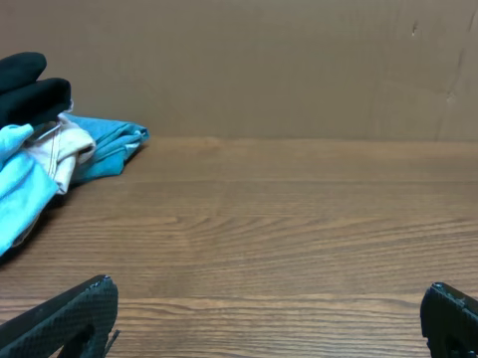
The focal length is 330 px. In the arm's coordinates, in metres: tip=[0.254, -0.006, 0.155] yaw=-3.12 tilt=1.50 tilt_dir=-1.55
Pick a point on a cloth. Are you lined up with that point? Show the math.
Cloth: at (4, 188)
Going straight down, the gripper lands: below the picture
Error right in the picture ≈ -0.269 m
Error up in the picture ≈ 0.213 m
Picture right, in the arm's axes = (cos(yaw), sin(yaw)) = (cos(-3.12), sin(-3.12)) = (-1.000, -0.022)
Picture up, in the arm's axes = (-sin(yaw), cos(yaw)) = (0.022, -1.000)
Move = error right × picture right + error up × picture up = -0.269 × (-1.000, -0.022) + 0.213 × (0.022, -1.000) = (0.274, -0.207) m
Goal = tip + move = (0.254, -0.006) + (0.274, -0.207) = (0.528, -0.213) m
Length of the move = √(0.274² + (-0.207)²) = 0.343 m
Lined up (within 0.02 m)? 0.343 ≥ 0.02, so no
